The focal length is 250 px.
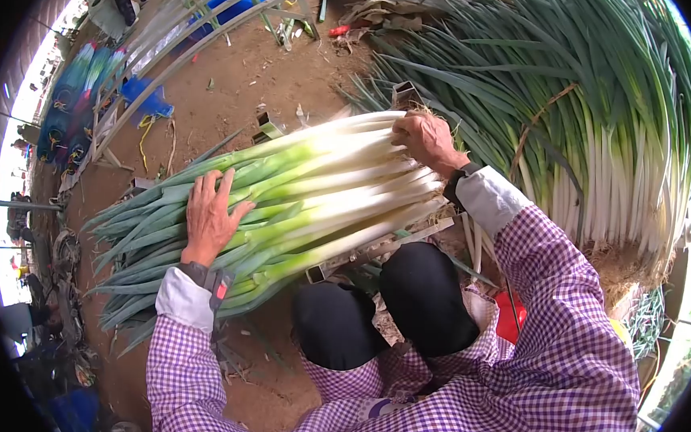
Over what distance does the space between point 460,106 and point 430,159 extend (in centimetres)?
45.1

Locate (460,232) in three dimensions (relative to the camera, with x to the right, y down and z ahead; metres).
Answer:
(0.375, 0.058, 0.743)

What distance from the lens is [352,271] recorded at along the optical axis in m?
0.776

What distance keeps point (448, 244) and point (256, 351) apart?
33.33 inches

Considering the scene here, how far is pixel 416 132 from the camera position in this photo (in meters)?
0.375

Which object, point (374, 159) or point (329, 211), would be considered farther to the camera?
point (374, 159)

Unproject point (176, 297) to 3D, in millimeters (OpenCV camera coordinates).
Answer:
(-237, 116, 271)

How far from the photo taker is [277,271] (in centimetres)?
41.3

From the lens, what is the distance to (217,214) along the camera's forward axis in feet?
1.169

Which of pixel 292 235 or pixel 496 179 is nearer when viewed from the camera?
pixel 496 179

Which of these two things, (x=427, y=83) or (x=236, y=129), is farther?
(x=236, y=129)

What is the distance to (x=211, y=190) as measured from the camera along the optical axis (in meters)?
0.368

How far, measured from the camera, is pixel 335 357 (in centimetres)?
30.8

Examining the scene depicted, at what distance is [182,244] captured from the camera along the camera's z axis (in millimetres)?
390

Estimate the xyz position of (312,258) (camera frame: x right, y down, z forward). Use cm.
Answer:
(-5.7, 7.2, 41.3)

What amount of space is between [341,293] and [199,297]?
20.9 centimetres

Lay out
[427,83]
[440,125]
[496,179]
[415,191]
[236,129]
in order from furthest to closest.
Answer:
[236,129] > [427,83] > [415,191] > [440,125] > [496,179]

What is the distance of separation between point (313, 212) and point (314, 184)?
0.069 meters

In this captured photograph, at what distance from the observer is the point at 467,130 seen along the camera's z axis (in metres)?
0.608

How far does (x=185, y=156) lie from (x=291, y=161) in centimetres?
85.6

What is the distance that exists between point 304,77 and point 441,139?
743 mm

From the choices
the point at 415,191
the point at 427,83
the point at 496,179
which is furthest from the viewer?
the point at 427,83

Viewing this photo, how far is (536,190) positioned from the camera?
0.572m
